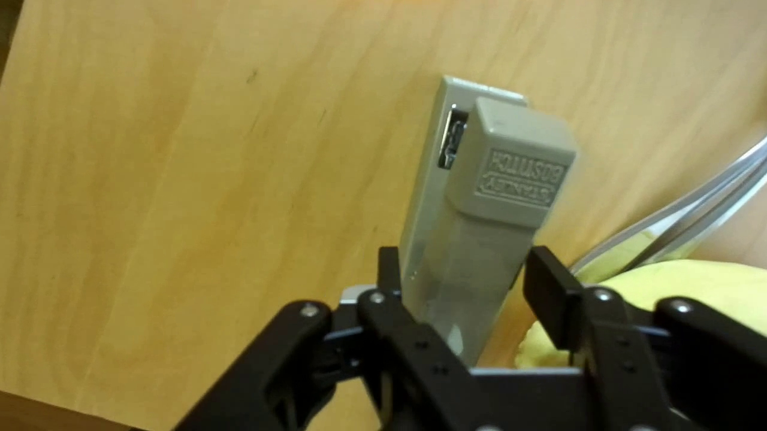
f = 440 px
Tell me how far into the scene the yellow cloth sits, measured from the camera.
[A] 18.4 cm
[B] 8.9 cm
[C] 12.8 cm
[A]

